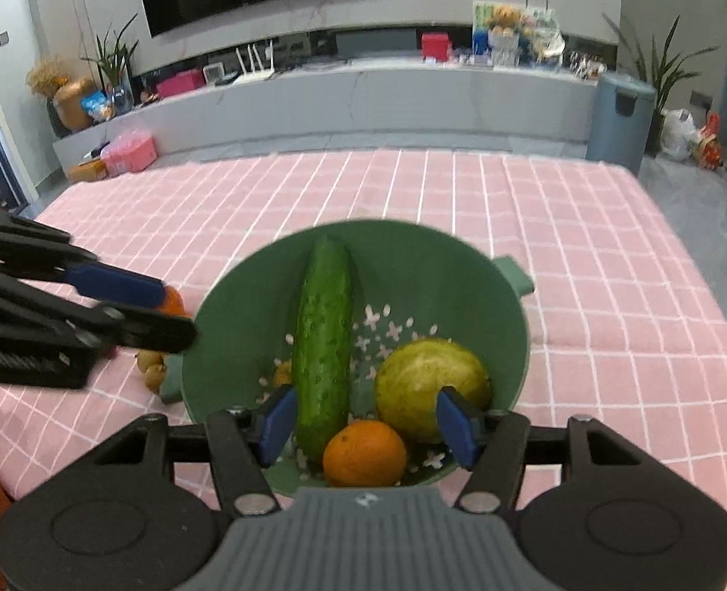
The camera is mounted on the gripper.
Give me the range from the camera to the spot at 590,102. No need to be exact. approx. 129 centimeters
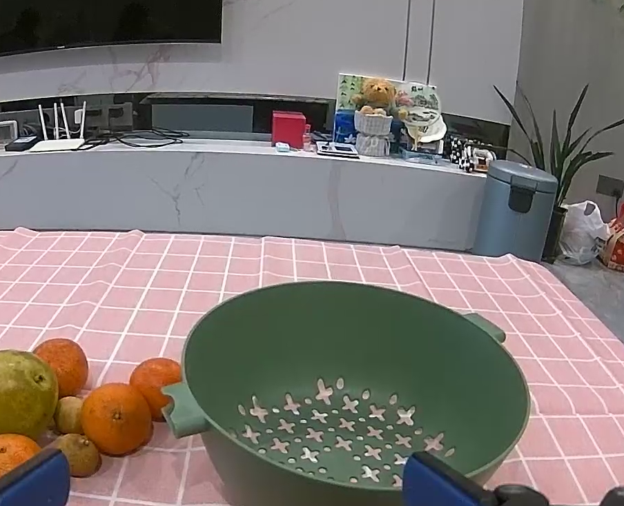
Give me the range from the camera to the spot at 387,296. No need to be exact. approx. 35 centimeters
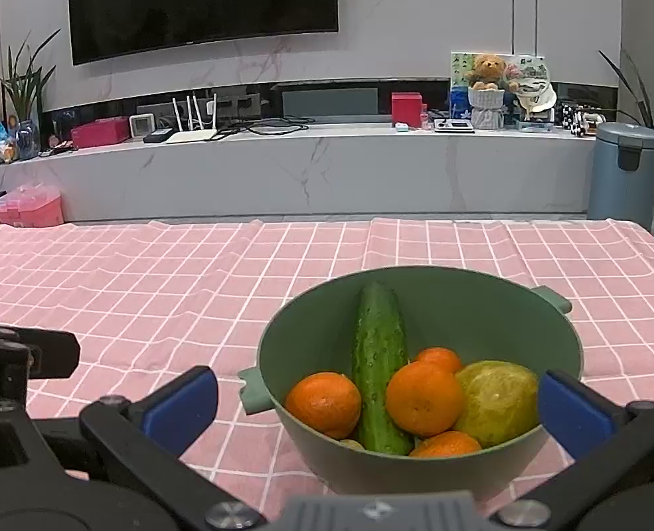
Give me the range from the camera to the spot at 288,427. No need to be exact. approx. 25 centimeters
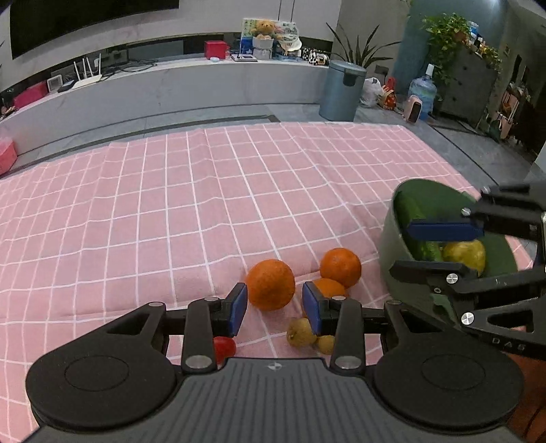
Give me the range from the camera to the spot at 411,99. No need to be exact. approx. 170 centimeters
